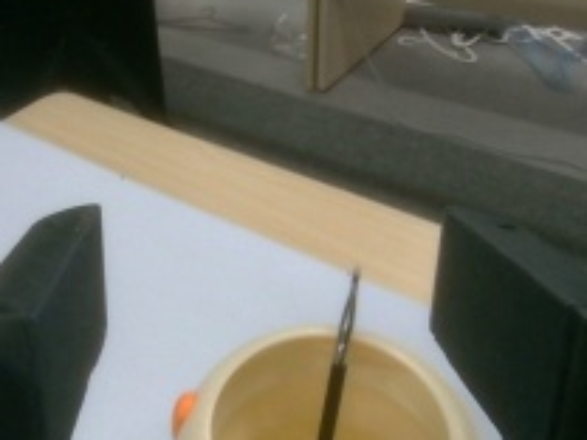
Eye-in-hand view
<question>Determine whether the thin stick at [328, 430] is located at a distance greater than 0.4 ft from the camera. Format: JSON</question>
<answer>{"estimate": true}</answer>
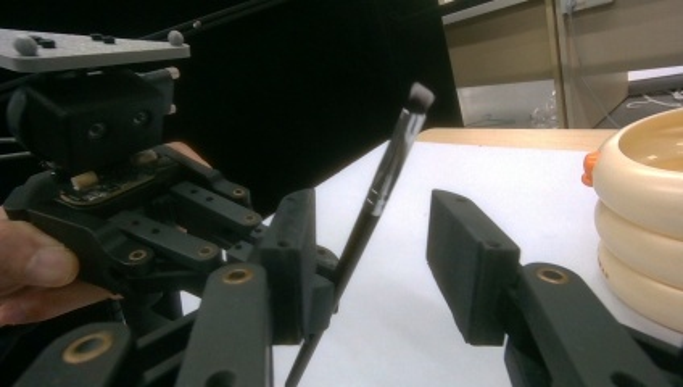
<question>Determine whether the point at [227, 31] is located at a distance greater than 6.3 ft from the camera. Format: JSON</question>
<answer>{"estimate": false}</answer>
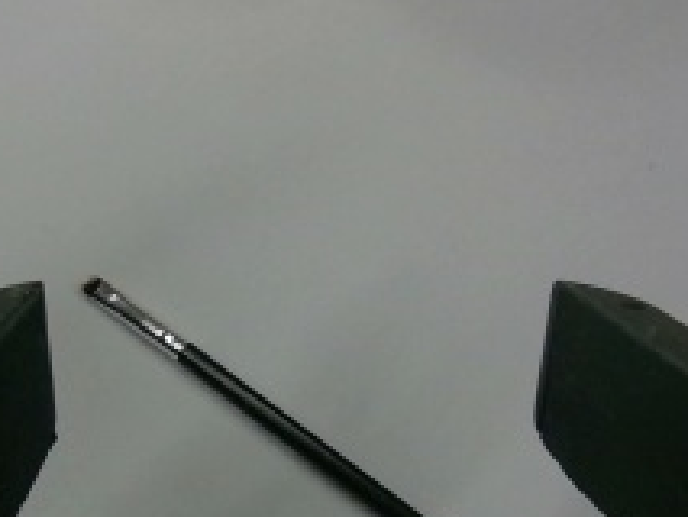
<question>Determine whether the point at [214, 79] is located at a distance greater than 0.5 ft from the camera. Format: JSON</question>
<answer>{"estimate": true}</answer>
